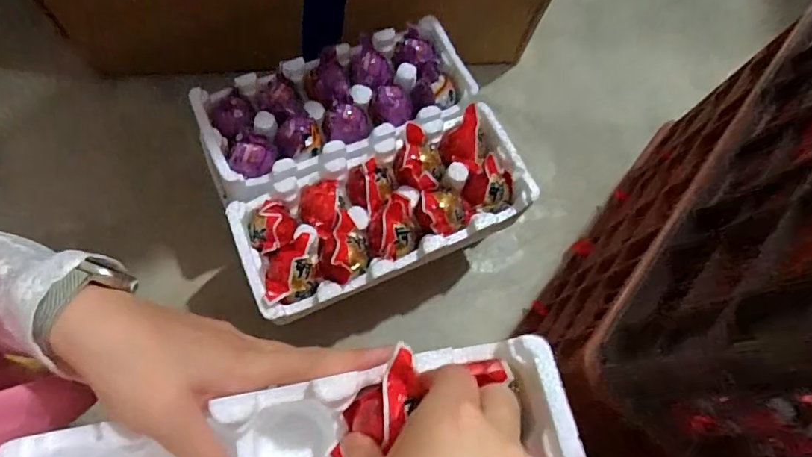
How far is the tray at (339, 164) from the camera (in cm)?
52.5
